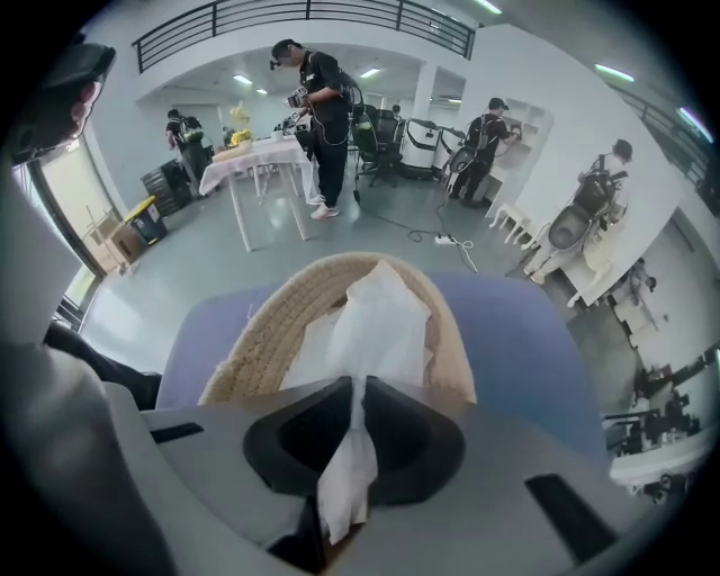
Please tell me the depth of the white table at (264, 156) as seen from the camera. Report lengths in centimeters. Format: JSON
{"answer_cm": 73}
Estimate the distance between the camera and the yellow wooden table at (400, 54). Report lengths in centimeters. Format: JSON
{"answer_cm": null}
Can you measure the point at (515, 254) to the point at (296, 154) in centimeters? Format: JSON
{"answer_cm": 245}
